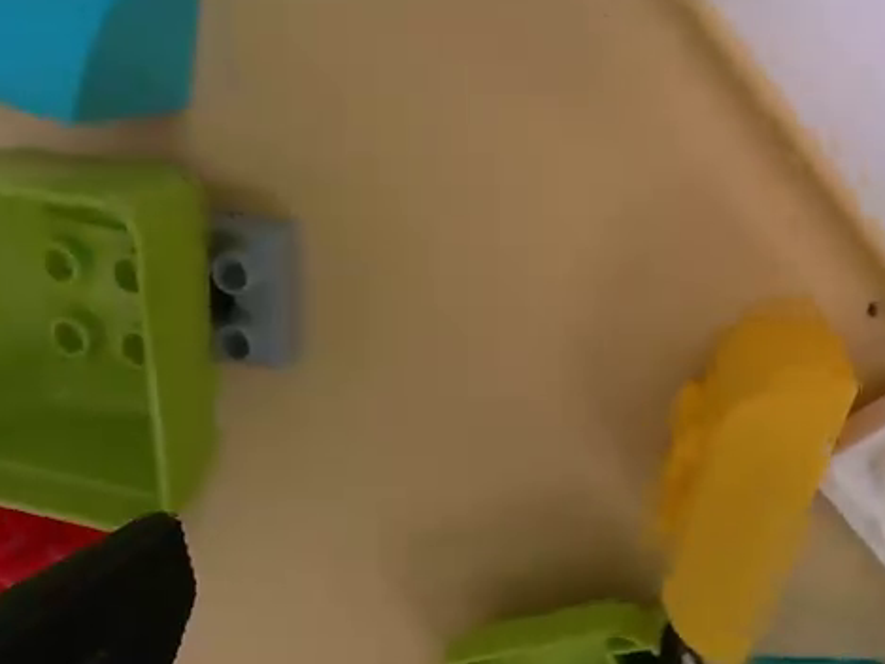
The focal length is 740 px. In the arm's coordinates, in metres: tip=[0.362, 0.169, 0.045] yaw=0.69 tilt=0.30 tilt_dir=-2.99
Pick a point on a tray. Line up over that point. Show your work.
Tray: pixel (433, 199)
Where the gripper would land: (628, 350)
Gap right in the image ≈ -0.041 m
Gap up in the image ≈ 0.032 m
Image right, in the arm's axes = (cos(yaw), sin(yaw)) = (cos(0.69), sin(0.69)) = (0.771, 0.637)
Image up, in the arm's axes = (-sin(yaw), cos(yaw)) = (-0.637, 0.771)
Move = gap right * image right + gap up * image up = -0.041 * (0.771, 0.637) + 0.032 * (-0.637, 0.771) = (-0.052, -0.001) m
Goal = tip + move = (0.362, 0.169) + (-0.052, -0.001) = (0.310, 0.168) m
Distance to move = sqrt((-0.052)^2 + (-0.001)^2) = 0.052 m
Lined up to begin with (within 0.02 m)? 0.052 >= 0.02, so no
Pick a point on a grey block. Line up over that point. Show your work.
Grey block: pixel (272, 295)
Where the gripper would land: (628, 350)
Gap right in the image ≈ -0.078 m
Gap up in the image ≈ 0.010 m
Image right, in the arm's axes = (cos(yaw), sin(yaw)) = (cos(0.69), sin(0.69)) = (0.771, 0.637)
Image up, in the arm's axes = (-sin(yaw), cos(yaw)) = (-0.637, 0.771)
Move = gap right * image right + gap up * image up = -0.078 * (0.771, 0.637) + 0.010 * (-0.637, 0.771) = (-0.067, -0.042) m
Goal = tip + move = (0.362, 0.169) + (-0.067, -0.042) = (0.295, 0.127) m
Distance to move = sqrt((-0.067)^2 + (-0.042)^2) = 0.079 m
Lined up to begin with (within 0.02 m)? 0.079 >= 0.02, so no
